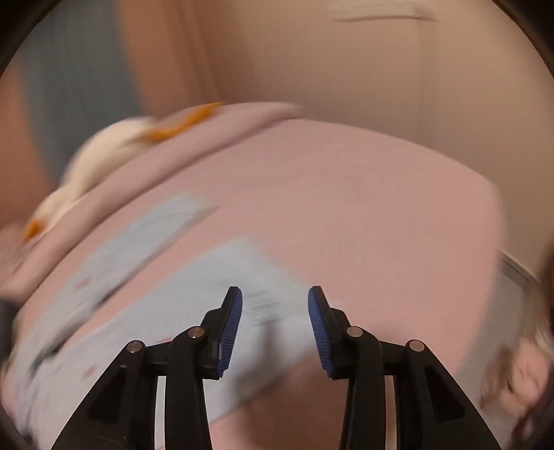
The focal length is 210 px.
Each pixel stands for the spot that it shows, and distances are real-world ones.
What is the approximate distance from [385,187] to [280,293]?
188mm

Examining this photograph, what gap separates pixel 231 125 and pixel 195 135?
10.0 cm

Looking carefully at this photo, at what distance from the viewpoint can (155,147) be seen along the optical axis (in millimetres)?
503

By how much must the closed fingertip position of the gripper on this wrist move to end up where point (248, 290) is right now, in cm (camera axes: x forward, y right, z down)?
(5.7, -2.7, 1.1)

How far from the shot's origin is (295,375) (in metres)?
0.13

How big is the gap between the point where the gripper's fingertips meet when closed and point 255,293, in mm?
59

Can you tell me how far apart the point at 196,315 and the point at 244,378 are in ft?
0.25

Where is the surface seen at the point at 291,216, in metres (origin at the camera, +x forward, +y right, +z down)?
(0.244, 0.016, -0.023)

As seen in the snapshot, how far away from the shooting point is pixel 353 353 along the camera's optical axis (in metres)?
0.07

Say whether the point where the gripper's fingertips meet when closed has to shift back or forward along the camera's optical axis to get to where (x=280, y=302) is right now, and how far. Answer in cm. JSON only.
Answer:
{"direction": "forward", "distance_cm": 4.2}

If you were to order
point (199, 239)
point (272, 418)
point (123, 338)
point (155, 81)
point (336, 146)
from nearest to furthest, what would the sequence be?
1. point (272, 418)
2. point (123, 338)
3. point (199, 239)
4. point (336, 146)
5. point (155, 81)

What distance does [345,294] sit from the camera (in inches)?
6.33

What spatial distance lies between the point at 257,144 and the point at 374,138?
0.25 meters

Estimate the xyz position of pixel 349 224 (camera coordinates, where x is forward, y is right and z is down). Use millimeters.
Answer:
(213, 75, -13)

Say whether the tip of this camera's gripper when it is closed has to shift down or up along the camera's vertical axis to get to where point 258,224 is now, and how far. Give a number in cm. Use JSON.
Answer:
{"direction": "up", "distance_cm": 5.1}

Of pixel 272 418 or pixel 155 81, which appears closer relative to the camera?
pixel 272 418

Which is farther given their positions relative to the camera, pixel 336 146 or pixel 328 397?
pixel 336 146

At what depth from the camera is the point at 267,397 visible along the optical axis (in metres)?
0.12

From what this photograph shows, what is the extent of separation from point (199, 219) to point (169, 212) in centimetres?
8.2

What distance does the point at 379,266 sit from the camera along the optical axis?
169mm

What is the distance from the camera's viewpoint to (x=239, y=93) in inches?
41.12

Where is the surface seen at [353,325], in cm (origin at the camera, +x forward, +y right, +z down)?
(14.1, 5.6, 6.5)

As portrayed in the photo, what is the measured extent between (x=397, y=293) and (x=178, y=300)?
201 mm

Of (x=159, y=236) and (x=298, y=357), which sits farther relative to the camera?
(x=159, y=236)

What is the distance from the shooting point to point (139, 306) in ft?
0.64

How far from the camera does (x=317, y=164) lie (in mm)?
321

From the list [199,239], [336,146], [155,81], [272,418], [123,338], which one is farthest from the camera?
[155,81]
